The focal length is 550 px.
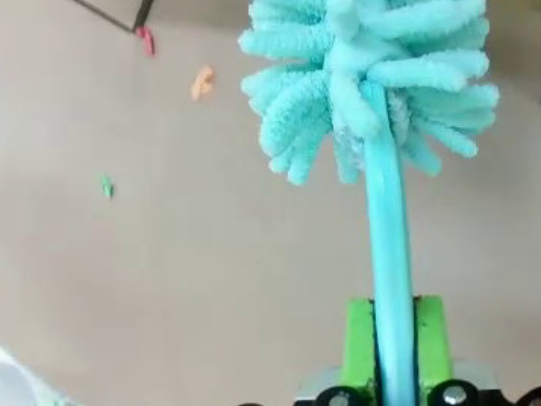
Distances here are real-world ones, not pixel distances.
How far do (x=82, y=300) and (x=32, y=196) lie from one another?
134 millimetres

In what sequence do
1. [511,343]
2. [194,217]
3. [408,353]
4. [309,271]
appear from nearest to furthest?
[408,353] < [511,343] < [309,271] < [194,217]

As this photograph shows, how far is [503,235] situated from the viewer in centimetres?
34.9

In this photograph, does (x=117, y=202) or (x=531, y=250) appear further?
(x=117, y=202)

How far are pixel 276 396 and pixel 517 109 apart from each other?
0.916 feet

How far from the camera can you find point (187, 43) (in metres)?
0.49

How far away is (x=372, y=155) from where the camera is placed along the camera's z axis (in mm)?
137

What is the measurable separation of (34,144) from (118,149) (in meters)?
0.13

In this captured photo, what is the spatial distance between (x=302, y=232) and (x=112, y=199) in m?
0.20

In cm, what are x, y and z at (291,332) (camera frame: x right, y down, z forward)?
(1.5, 9.9, 41.3)

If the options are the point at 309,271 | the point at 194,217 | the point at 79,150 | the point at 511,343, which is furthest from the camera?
the point at 79,150

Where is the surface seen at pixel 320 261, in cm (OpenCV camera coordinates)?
(3.7, 4.3, 40.7)

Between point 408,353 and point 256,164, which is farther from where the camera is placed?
point 256,164

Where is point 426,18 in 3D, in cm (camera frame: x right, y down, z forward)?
(3.9, -4.7, 13.2)

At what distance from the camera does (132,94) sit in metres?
0.51

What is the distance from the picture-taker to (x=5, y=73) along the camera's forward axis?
0.61m

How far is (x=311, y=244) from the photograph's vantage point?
0.41m

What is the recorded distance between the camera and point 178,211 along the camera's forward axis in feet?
1.54

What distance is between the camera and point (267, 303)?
424 mm

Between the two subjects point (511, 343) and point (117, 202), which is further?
point (117, 202)

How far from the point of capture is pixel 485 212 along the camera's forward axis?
1.169 ft

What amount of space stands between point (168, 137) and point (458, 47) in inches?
14.67

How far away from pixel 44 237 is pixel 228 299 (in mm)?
233
